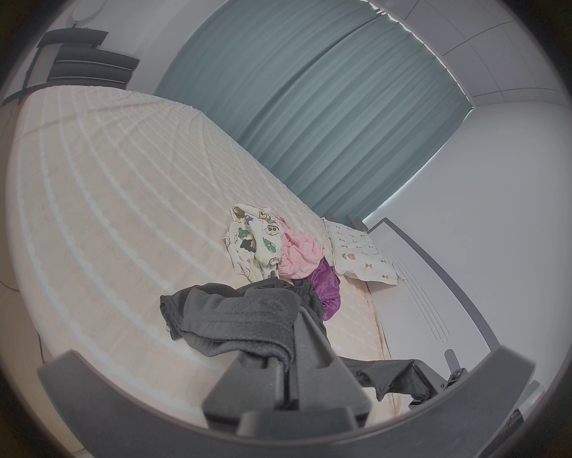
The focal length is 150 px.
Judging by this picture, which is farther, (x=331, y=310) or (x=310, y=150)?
(x=310, y=150)

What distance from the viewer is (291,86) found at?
1226mm

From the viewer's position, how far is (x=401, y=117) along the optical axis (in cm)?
114.8

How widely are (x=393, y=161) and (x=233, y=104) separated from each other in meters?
1.84

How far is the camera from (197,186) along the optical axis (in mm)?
455

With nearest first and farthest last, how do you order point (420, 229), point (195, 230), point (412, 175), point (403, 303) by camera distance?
point (195, 230) → point (403, 303) → point (420, 229) → point (412, 175)

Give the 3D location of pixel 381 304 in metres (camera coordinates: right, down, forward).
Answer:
(0.551, 0.435, 0.743)

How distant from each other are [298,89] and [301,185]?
3.353 feet

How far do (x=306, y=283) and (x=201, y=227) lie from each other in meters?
0.35

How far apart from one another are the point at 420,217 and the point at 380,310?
30.14 inches

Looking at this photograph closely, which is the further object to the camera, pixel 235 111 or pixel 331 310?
pixel 235 111

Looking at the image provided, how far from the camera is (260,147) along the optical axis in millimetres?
1546

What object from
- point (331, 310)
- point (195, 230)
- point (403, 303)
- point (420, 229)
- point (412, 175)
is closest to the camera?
point (195, 230)

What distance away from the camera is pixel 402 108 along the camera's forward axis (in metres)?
1.10

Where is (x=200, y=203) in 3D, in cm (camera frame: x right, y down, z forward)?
(-24.8, -7.3, 41.5)

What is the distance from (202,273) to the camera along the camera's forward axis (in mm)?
287

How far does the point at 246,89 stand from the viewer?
1.29m

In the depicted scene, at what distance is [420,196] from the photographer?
107.8 centimetres

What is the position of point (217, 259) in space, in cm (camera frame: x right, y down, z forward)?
(-15.6, 7.2, 33.8)

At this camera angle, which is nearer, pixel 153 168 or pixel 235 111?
pixel 153 168

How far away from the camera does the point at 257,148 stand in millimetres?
1553

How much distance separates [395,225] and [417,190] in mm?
454

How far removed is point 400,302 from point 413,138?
165.4cm
